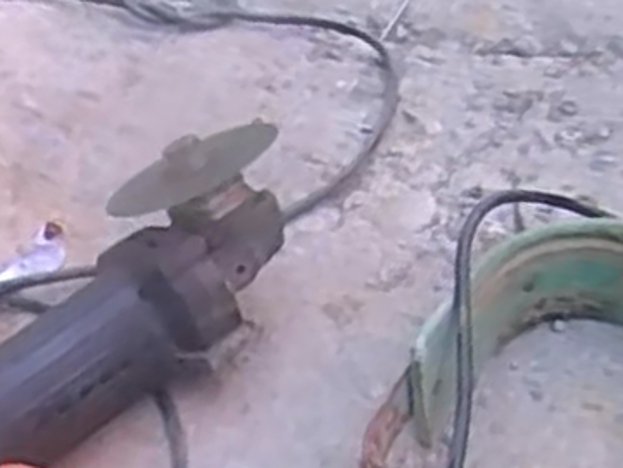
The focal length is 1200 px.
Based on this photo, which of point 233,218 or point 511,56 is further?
point 511,56

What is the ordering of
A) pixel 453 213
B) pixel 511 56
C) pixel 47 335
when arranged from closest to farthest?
pixel 47 335
pixel 453 213
pixel 511 56

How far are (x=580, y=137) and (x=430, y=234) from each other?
13.0cm

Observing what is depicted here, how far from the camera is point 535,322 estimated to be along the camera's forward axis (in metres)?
0.619

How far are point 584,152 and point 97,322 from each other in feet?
1.115

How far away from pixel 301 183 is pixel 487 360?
0.187 meters

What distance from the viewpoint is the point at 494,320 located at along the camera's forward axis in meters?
0.598

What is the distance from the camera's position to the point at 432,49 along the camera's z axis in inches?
33.36

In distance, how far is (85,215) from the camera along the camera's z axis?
71.7 cm

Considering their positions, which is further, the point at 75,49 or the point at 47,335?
the point at 75,49

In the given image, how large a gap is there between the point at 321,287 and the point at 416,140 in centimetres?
14.7

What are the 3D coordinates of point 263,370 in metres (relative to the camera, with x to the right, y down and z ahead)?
(-0.025, 0.070, 0.609)

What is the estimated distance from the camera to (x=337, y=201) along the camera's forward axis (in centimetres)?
71.5

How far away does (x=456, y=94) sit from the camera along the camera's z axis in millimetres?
794

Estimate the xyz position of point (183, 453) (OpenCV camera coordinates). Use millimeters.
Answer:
(-60, 103, 560)

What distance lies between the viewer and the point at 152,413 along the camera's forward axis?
22.76 inches

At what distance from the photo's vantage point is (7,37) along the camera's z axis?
885mm

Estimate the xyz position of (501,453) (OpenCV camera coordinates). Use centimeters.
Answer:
(9.0, 10.4, 56.4)

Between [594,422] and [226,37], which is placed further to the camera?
[226,37]

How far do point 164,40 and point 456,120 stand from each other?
8.87 inches

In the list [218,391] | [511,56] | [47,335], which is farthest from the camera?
[511,56]

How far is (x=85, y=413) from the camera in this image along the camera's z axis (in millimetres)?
543

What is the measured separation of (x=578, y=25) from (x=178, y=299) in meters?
0.435
